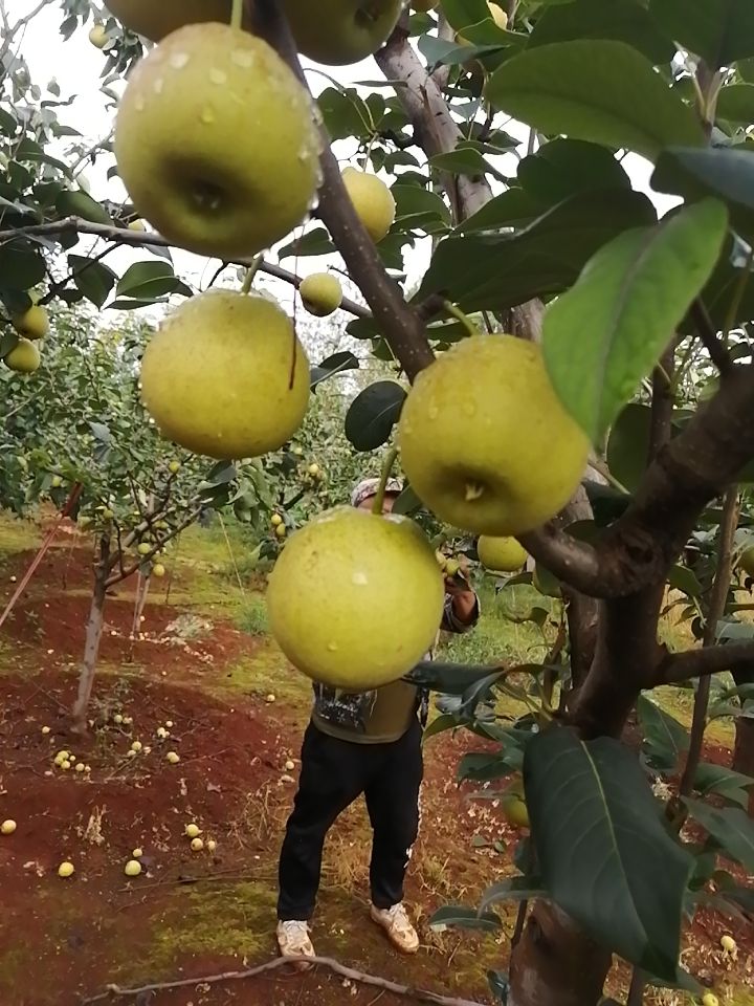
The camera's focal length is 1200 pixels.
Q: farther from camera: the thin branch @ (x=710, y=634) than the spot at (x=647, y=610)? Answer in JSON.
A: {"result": true}
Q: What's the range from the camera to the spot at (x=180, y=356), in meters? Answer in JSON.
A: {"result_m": 1.049}
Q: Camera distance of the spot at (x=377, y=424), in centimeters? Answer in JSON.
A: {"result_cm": 140.5}
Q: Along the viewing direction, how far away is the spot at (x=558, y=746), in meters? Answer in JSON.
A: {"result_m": 1.184}
